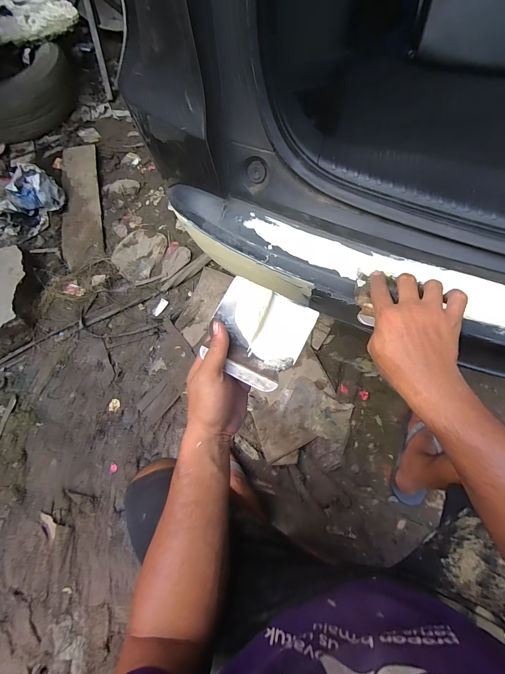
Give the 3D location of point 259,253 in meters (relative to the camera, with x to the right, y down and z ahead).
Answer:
(0.011, -0.130, 0.459)

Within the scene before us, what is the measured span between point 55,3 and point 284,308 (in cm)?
211.5

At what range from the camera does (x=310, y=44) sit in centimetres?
56.8

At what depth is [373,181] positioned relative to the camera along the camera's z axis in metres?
0.400

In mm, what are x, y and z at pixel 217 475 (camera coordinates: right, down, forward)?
(-40, 159, 340)

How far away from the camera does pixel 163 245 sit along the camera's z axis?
3.917 ft

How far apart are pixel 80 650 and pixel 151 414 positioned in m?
0.576

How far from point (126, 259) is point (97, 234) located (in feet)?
0.588

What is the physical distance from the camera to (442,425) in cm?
29.9

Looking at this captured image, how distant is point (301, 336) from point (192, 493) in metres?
0.219

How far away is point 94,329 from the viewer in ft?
3.448

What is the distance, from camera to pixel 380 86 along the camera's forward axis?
58.8 cm

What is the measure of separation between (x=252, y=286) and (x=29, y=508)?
94.9 centimetres

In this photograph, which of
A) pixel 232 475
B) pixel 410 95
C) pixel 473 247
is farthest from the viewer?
pixel 232 475

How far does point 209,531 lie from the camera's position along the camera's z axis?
333 millimetres

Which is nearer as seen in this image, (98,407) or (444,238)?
(444,238)

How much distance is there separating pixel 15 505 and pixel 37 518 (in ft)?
0.252

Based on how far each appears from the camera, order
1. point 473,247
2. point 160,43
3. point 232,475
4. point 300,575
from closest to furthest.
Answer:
point 160,43 < point 473,247 < point 300,575 < point 232,475

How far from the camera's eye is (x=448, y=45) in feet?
1.723

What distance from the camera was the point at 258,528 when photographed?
1.490 ft

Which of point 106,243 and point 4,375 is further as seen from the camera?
point 106,243

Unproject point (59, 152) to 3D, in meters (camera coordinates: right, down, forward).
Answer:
(-0.910, -0.870, 1.388)

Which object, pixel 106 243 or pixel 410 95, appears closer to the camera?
pixel 410 95
